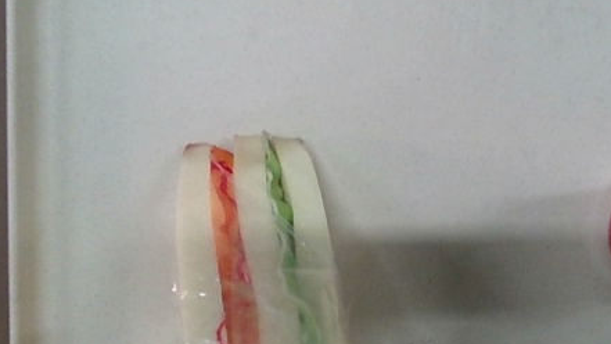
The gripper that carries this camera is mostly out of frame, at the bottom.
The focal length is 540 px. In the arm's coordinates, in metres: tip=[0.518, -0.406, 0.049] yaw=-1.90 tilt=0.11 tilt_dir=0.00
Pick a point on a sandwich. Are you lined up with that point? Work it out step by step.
Sandwich: at (266, 315)
Going straight down, the gripper lands at: (269, 342)
Gap right in the picture ≈ 0.001 m
Gap up in the picture ≈ 0.012 m
Picture right, in the arm's axes = (cos(yaw), sin(yaw)) = (cos(-1.90), sin(-1.90)) = (-0.323, -0.946)
Picture up, in the arm's axes = (-sin(yaw), cos(yaw)) = (0.946, -0.323)
Move = gap right × picture right + gap up × picture up = 0.001 × (-0.323, -0.946) + 0.012 × (0.946, -0.323) = (0.011, -0.005) m
Target = tip + move = (0.518, -0.406) + (0.011, -0.005) = (0.529, -0.411) m
Distance to move = √(0.011² + (-0.005)²) = 0.012 m
Lined up (within 0.02 m)? 0.012 < 0.02, so yes
